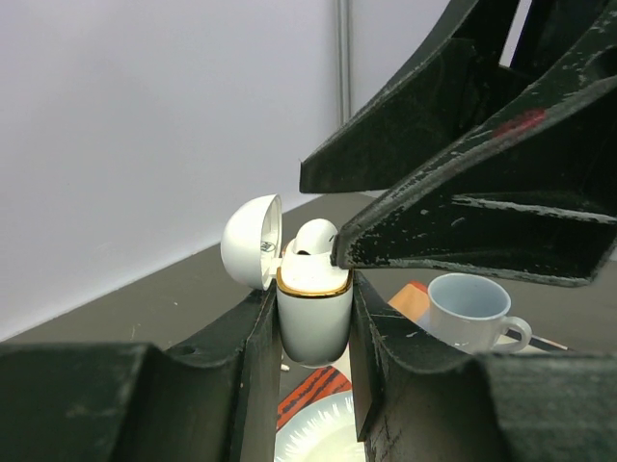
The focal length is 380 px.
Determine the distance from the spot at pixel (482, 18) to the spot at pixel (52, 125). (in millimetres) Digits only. 606
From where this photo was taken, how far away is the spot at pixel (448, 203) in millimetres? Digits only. 103
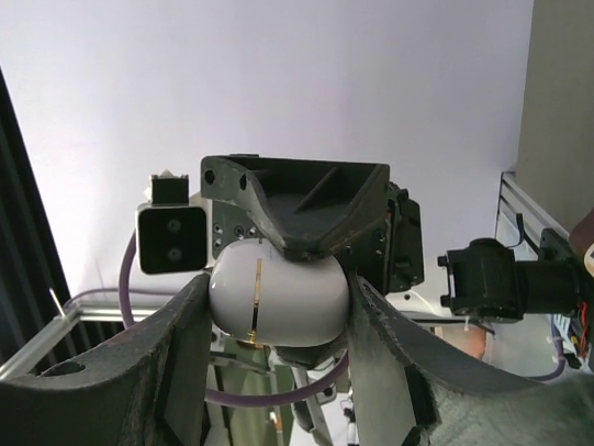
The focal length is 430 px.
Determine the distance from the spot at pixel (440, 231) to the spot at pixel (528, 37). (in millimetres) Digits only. 348
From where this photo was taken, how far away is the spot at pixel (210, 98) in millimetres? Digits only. 763
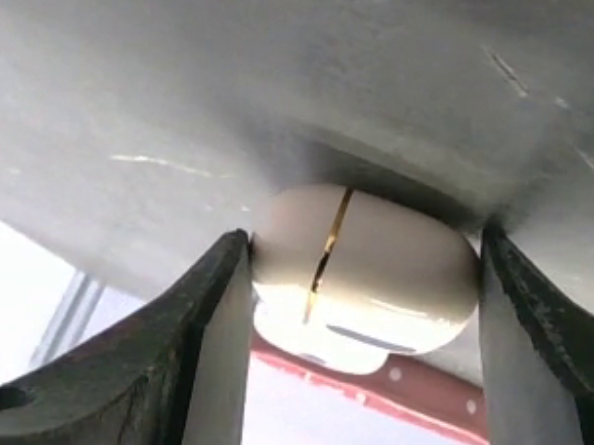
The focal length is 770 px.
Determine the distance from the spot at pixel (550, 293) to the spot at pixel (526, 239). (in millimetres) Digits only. 35
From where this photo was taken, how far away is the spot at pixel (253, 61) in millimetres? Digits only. 111
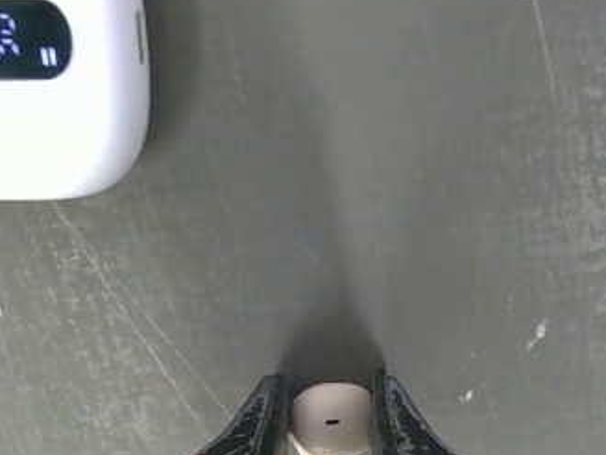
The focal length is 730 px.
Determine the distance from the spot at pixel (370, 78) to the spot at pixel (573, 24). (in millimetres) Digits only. 37
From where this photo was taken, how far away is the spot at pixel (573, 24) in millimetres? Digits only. 129
